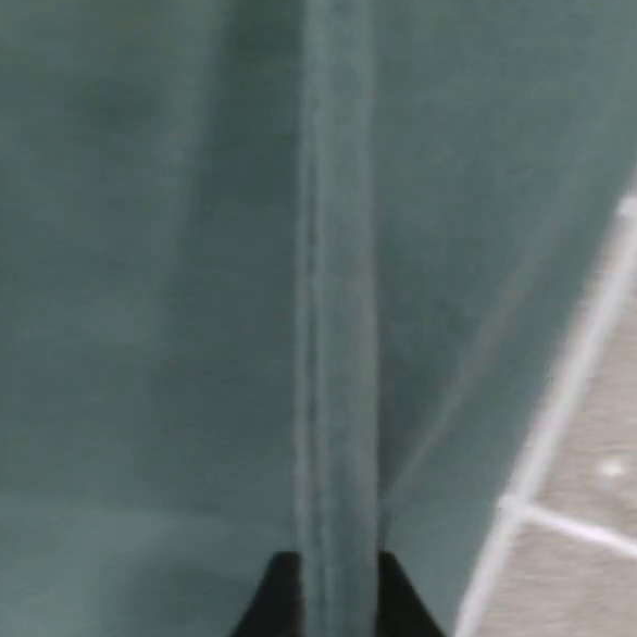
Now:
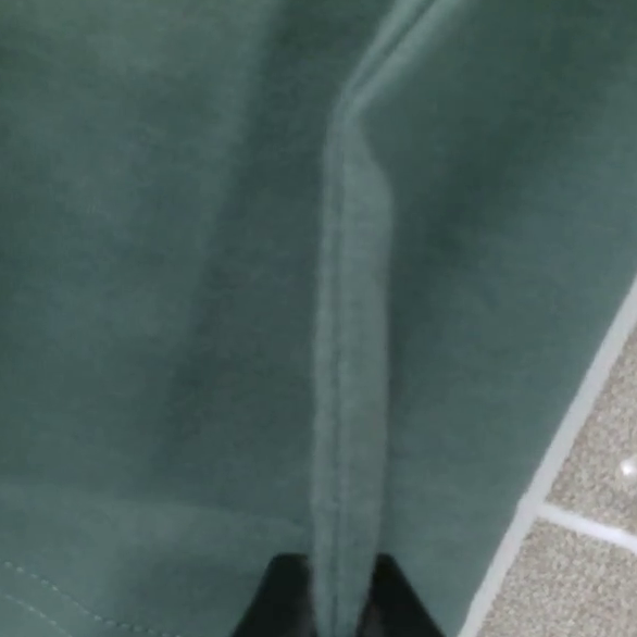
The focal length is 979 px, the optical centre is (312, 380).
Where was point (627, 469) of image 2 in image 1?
[611, 469]
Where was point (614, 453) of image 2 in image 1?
[596, 454]
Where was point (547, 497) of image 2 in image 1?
[532, 498]
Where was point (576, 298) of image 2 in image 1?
[552, 298]
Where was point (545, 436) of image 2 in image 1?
[526, 437]
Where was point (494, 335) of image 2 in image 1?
[472, 336]
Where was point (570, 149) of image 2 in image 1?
[540, 150]
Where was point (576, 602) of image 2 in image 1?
[564, 607]
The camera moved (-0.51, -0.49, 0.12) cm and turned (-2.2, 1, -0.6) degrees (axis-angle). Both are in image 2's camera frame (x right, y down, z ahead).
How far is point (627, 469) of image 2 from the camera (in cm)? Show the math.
Match in image 1: (611, 469)
Lens distortion: small
Without the rotation = (611, 469) rotated by (2.2, -1, 0.6) degrees = (591, 434)
Disparity in x = 591 - 627 = -36 px
Pixels from centre = 591 - 312 = 279 px
Depth = (focal length * move right - pixels from centre * move ahead) / disparity = (979 * (-0.51) - 279 * 0.12) / (-36) = (-499.29 - 33.48) / (-36) = -532.77 / (-36) = 14.8 cm
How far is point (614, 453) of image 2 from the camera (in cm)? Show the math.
Match in image 1: (596, 454)
Lens distortion: small
Without the rotation = (596, 454) rotated by (2.2, -1, 0.6) degrees = (576, 419)
Disparity in x = 576 - 614 = -38 px
Pixels from centre = 576 - 312 = 264 px
Depth = (focal length * move right - pixels from centre * move ahead) / disparity = (979 * (-0.51) - 264 * 0.12) / (-38) = (-499.29 - 31.68) / (-38) = -530.97 / (-38) = 14.0 cm
